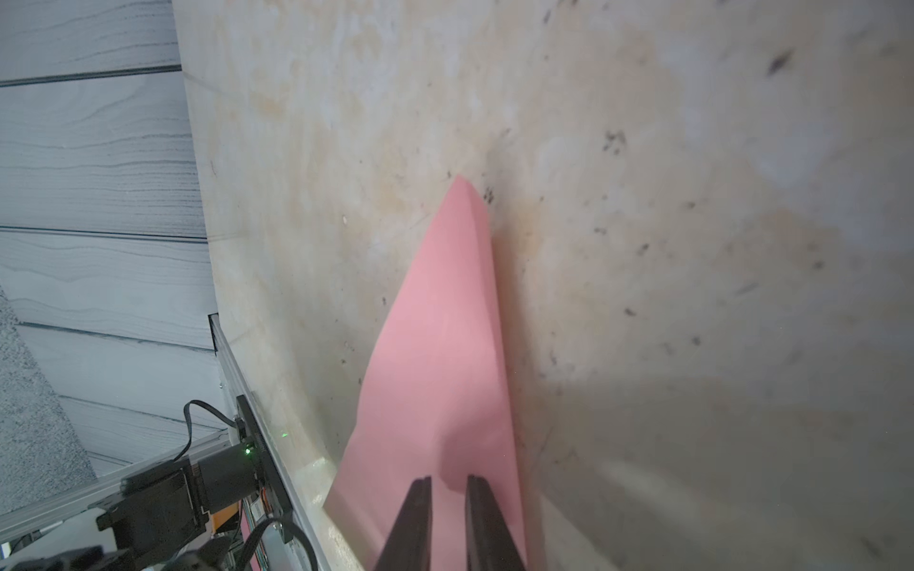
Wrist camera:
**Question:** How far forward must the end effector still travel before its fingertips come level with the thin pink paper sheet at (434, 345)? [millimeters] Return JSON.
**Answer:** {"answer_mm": 26}

